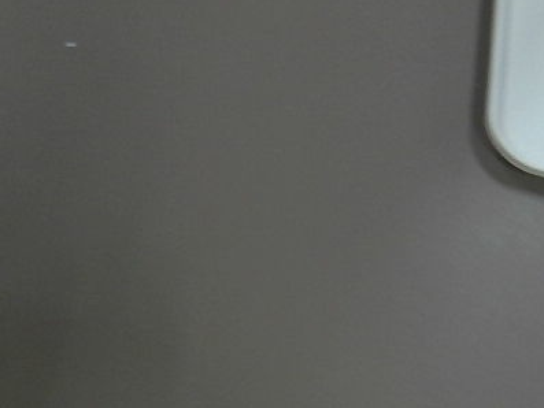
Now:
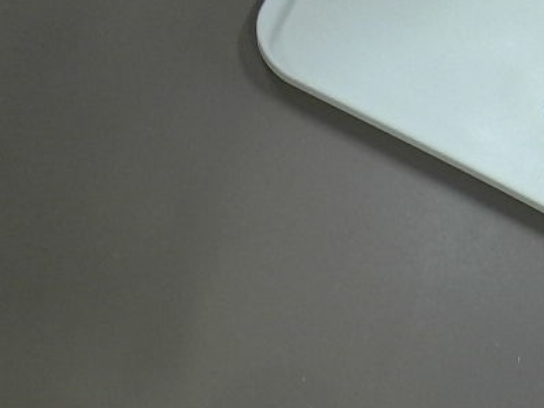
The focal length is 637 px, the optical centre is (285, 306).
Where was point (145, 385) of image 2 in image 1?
out of view
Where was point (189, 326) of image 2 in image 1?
[487, 402]
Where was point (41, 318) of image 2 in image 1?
out of view
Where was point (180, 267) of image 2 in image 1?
[461, 350]
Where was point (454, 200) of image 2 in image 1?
out of view
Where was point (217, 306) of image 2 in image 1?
[503, 377]
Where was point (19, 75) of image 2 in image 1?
[273, 210]
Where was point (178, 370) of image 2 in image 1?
out of view
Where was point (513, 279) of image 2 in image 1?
out of view
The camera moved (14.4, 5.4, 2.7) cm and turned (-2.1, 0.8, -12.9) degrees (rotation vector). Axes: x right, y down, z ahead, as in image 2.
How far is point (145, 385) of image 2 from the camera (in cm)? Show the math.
Same point in image 1: out of view, so can't triangulate
Depth by eye ≈ 32.0 cm
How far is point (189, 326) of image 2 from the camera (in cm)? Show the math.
Same point in image 1: (487, 402)
Lens distortion: small
With the camera's turn undone = (487, 402) rotated by (2.1, -0.8, 12.9) degrees = (453, 419)
Shift in x = 453 − 189 = 264 px
Pixels from centre = 453 − 285 = 168 px
Depth = (focal length × move right − pixels from centre × move ahead) ÷ shift = (637 × 14.4 − 168 × 2.7) ÷ 264 = (9172.8 − 453.6) ÷ 264 = 8719.2 ÷ 264 = 33.0 cm
